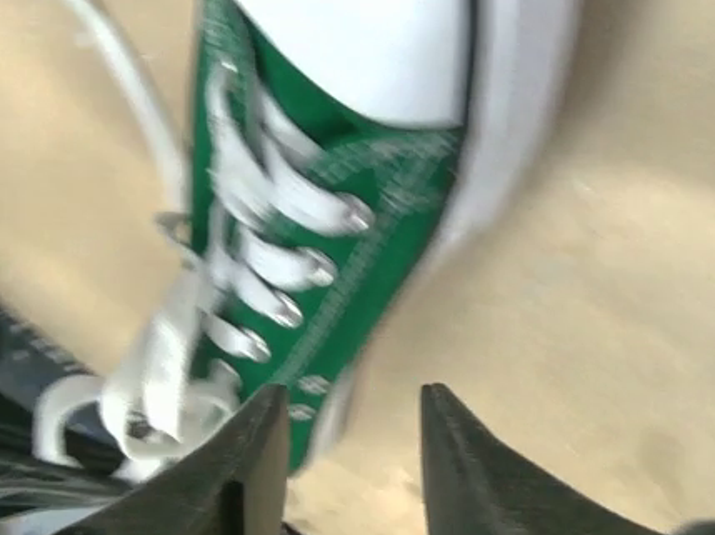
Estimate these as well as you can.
Prompt: How much more forward travel do the fingers need to be level with the shoe at (389,17)? Round it.
Response: 5 cm

